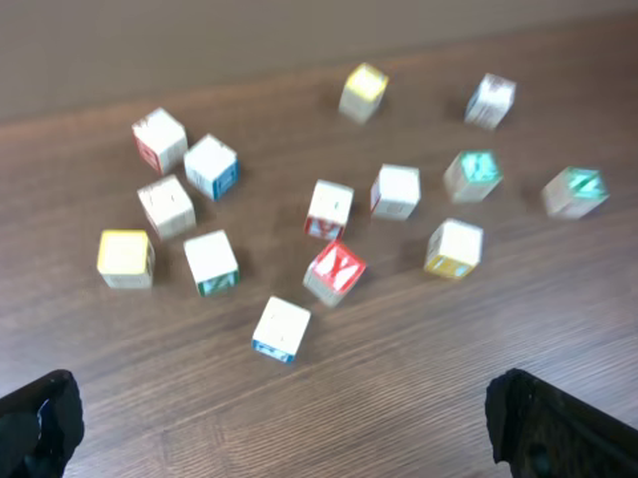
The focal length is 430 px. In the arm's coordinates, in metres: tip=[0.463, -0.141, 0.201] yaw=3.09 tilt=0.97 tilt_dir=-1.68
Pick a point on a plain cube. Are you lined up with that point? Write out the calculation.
Plain cube: at (281, 329)
Where the gripper would land if lowered vertically: (261, 448)
Offset right in the image ≈ 0.008 m
Offset up in the image ≈ 0.069 m
Image right, in the arm's axes = (cos(yaw), sin(yaw)) = (cos(3.09), sin(3.09)) = (-0.999, 0.052)
Image up, in the arm's axes = (-sin(yaw), cos(yaw)) = (-0.052, -0.999)
Move = offset right * image right + offset up * image up = 0.008 * (-0.999, 0.052) + 0.069 * (-0.052, -0.999) = (-0.012, -0.069) m
New position = tip + move = (0.463, -0.141) + (-0.012, -0.069) = (0.451, -0.210) m
Length of the move = sqrt((-0.012)^2 + (-0.069)^2) = 0.070 m
Lined up (within 0.02 m)? 0.070 >= 0.02, so no
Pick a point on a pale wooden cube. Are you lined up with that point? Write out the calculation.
Pale wooden cube: at (576, 191)
Where the gripper would land if lowered vertically: (261, 448)
Offset right in the image ≈ 0.253 m
Offset up in the image ≈ 0.194 m
Image right, in the arm's axes = (cos(yaw), sin(yaw)) = (cos(3.09), sin(3.09)) = (-0.999, 0.052)
Image up, in the arm's axes = (-sin(yaw), cos(yaw)) = (-0.052, -0.999)
Move = offset right * image right + offset up * image up = 0.253 * (-0.999, 0.052) + 0.194 * (-0.052, -0.999) = (-0.263, -0.181) m
New position = tip + move = (0.463, -0.141) + (-0.263, -0.181) = (0.200, -0.322) m
Length of the move = sqrt((-0.263)^2 + (-0.181)^2) = 0.319 m
Lined up (within 0.02 m)? 0.319 >= 0.02, so no
